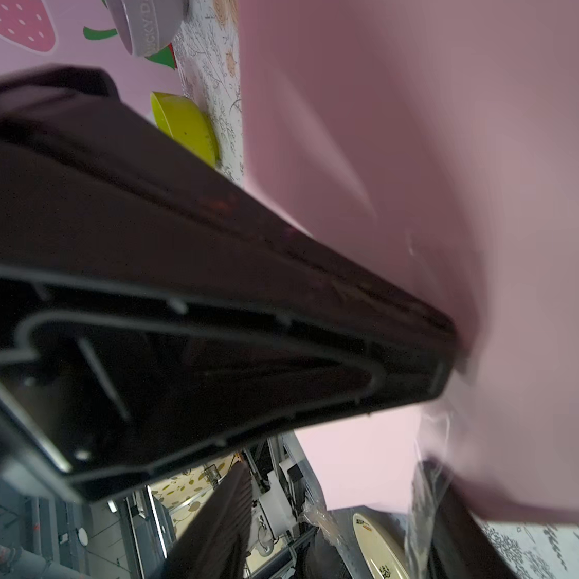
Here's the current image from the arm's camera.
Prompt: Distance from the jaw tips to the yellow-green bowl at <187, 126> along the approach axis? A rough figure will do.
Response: 15 inches.

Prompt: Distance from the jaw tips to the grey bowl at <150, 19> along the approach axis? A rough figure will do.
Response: 13 inches.

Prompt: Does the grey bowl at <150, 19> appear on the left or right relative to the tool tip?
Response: Left.

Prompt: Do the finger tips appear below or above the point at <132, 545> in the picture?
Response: Above.

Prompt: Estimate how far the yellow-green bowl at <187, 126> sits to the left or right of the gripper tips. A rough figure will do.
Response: 6 inches left.

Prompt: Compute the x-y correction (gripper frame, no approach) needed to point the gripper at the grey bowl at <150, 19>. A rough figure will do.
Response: 6 inches left; 6 inches up.

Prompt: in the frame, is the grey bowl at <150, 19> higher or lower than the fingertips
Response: Higher.

